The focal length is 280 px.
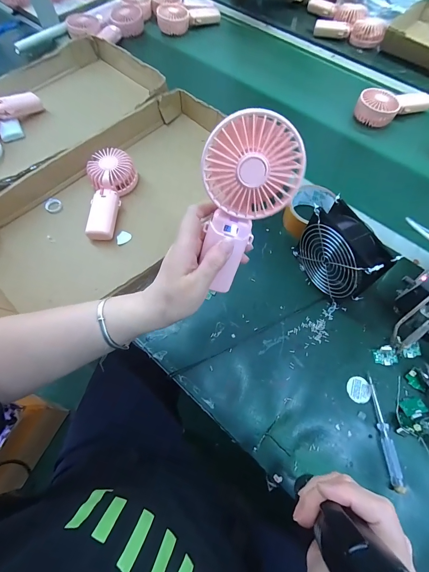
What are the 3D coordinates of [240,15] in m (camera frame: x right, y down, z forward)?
(0.077, -0.799, 0.834)

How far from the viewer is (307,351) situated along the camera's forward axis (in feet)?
1.38

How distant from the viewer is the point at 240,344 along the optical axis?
0.42 m

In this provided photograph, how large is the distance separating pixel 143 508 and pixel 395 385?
35.3cm

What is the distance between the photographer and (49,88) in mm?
658

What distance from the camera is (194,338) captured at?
0.43 m

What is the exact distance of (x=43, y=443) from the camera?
0.95 metres

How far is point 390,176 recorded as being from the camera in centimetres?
61.8

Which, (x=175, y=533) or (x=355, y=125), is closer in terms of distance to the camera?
(x=175, y=533)

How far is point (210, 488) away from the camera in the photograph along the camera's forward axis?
42.7cm

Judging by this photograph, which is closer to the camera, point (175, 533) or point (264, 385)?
point (175, 533)

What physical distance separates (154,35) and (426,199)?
0.83 metres

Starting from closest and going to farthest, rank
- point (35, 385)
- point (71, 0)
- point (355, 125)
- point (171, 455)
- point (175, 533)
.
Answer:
point (175, 533) < point (35, 385) < point (171, 455) < point (355, 125) < point (71, 0)

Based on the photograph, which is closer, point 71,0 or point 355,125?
point 355,125

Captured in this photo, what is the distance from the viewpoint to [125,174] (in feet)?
1.70

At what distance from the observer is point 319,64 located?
0.74 m

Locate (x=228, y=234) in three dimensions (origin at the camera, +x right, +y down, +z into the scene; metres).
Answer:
(0.014, -0.052, 0.287)

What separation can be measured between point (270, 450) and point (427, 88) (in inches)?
34.55

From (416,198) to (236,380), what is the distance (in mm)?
544

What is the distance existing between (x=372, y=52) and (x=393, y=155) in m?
0.36

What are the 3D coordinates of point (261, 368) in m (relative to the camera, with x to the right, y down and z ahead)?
(0.067, 0.119, 0.408)

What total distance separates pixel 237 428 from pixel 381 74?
0.89m

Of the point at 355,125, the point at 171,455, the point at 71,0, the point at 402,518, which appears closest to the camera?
the point at 402,518
